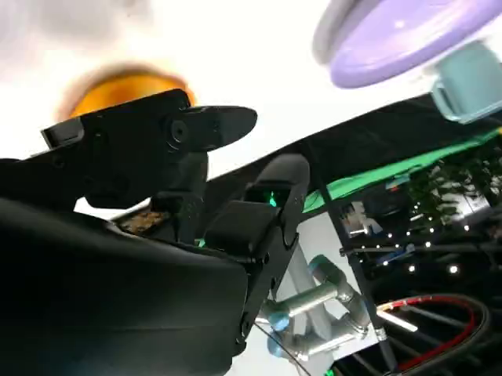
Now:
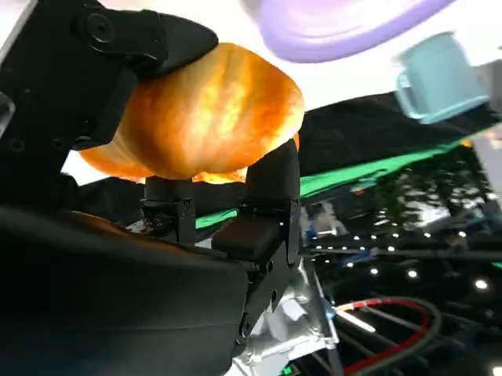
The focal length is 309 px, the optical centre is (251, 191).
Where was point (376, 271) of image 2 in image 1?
[414, 268]
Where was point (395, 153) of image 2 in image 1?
[430, 148]
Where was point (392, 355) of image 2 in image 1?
[439, 354]
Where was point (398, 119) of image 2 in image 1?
[432, 115]
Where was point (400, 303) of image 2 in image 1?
[442, 300]
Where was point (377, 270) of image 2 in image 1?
[416, 268]
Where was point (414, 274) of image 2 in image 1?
[455, 270]
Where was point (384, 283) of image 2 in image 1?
[424, 280]
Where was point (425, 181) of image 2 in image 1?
[460, 172]
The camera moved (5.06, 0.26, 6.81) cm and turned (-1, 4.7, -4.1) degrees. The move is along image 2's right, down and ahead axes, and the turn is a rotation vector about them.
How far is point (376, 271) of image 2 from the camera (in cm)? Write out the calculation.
Match in image 1: (414, 268)
Lens distortion: small
Corrected for the turn = (414, 268) rotated by (1, -4.7, 4.1) degrees = (377, 270)
Disparity in x = 377 - 376 = 1 px, too small to triangulate
Depth ~ 530.9 cm
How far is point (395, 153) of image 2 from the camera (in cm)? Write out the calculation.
Match in image 1: (430, 148)
Lens distortion: small
Corrected for the turn = (430, 148) rotated by (1, -4.7, 4.1) degrees = (401, 156)
Disparity in x = 401 - 395 = 6 px, too small to triangulate
Depth ~ 89.8 cm
